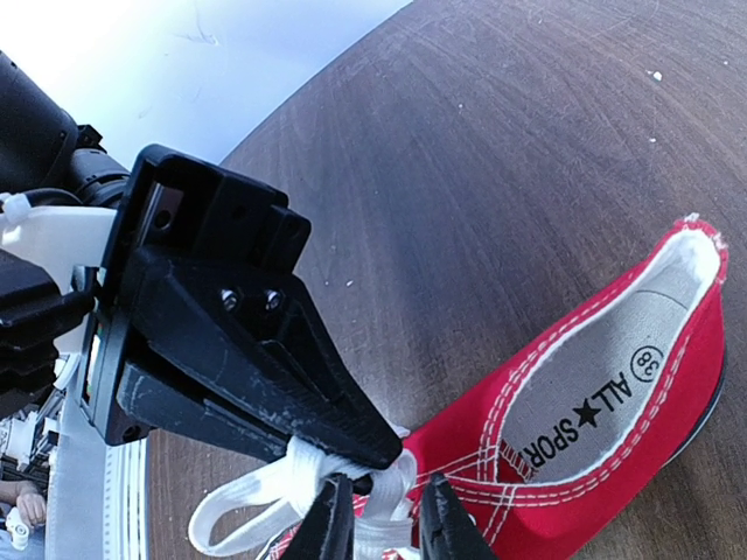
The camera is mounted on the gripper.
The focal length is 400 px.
Query: Is the hand placed to the right of the insole at (579,403)? Format: JSON
Result: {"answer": false}
Query: Looking at this photo, which direction (right or left) should the gripper shift to line up with the shoe at (551,446)? Format: JSON
Result: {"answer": "right"}
